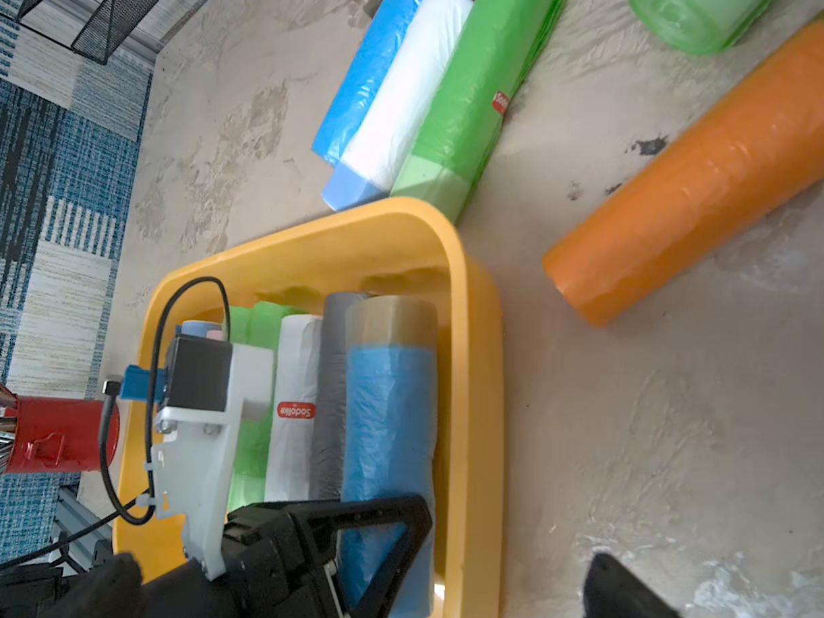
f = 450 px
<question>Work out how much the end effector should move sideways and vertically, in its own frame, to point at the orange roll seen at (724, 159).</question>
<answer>Right 13.3 cm, then up 6.4 cm.</answer>
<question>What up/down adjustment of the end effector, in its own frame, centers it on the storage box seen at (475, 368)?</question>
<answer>Down 2.1 cm.</answer>
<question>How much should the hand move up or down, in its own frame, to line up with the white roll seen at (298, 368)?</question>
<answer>Down 7.2 cm.</answer>
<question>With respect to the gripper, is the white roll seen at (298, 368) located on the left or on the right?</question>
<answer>Left.</answer>
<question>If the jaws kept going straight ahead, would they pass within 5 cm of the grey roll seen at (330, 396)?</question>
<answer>Nope.</answer>
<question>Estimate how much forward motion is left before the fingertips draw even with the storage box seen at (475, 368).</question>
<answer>11.3 cm.</answer>
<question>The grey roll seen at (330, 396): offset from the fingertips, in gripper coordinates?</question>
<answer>Left 2.1 cm, then down 7.7 cm, then forward 17.2 cm.</answer>
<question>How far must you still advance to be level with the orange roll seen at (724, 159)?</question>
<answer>11.4 cm.</answer>
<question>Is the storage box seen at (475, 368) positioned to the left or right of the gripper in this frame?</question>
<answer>Right.</answer>
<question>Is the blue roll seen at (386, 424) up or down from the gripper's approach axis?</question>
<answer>Down.</answer>
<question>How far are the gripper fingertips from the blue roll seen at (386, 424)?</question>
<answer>14.1 cm.</answer>
